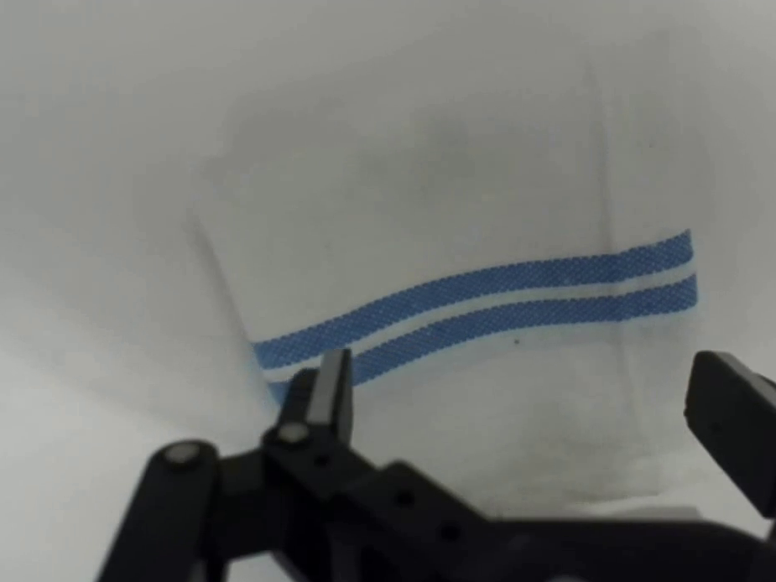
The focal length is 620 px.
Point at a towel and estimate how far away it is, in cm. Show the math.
Location: (444, 210)
Edges: (219, 263), (692, 255)
Apparent size = sqrt((692 - 219)^2 + (263 - 255)^2) = 473 px
True size: about 17.5 cm
Distance = focal length * true size / apparent size = 620 * 17.5 / 473 = 22.9 cm
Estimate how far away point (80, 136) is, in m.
0.193
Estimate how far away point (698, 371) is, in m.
0.163
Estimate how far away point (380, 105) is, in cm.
20.2
